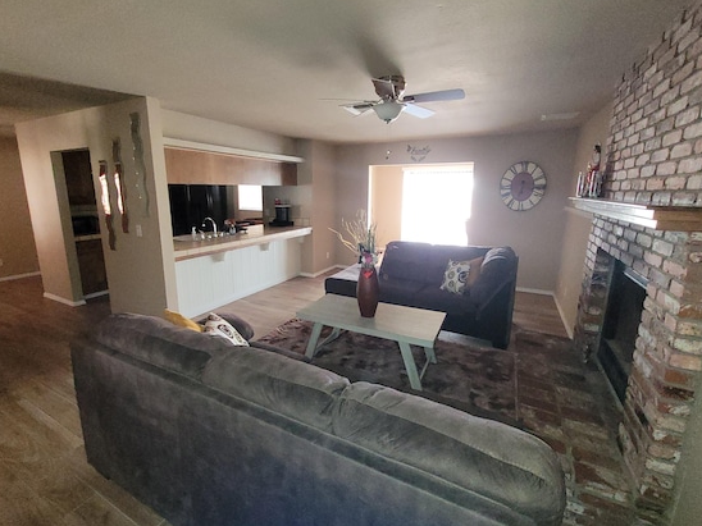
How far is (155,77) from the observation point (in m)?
2.28

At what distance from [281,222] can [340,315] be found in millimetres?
3147

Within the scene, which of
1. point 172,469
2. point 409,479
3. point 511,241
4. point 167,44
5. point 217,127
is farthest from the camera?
point 511,241

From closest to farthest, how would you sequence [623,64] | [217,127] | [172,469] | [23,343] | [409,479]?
1. [409,479]
2. [172,469]
3. [623,64]
4. [23,343]
5. [217,127]

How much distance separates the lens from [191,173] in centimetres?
358

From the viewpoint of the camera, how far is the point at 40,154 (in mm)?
3791

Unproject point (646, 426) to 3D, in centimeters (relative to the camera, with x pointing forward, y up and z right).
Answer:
(158, -76, 137)

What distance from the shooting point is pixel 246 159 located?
4.32 metres

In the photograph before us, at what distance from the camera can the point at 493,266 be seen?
3.23 metres

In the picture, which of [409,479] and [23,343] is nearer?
[409,479]

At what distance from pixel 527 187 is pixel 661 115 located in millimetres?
3294

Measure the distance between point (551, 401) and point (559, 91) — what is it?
250 centimetres

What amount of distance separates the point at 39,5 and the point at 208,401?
6.21 ft

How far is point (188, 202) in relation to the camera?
4.24 metres

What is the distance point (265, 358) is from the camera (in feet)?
4.12

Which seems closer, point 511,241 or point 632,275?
point 632,275

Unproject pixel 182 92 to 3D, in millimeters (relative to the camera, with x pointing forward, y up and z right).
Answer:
(2686, 1512, -1496)

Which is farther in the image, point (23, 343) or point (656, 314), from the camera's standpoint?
point (23, 343)

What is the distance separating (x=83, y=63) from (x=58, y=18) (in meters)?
0.65

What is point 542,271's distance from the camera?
197 inches

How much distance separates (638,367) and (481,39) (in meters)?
1.94

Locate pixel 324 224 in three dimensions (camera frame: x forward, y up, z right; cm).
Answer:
(595, 74, -51)

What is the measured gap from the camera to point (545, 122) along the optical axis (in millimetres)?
3936
